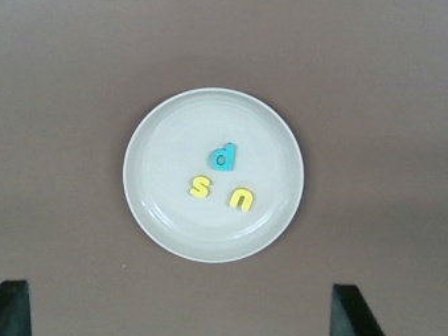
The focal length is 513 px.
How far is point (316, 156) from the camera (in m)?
0.58
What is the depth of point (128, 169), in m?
0.57
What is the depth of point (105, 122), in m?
0.58
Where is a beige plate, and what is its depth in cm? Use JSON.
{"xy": [156, 213], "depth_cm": 58.5}
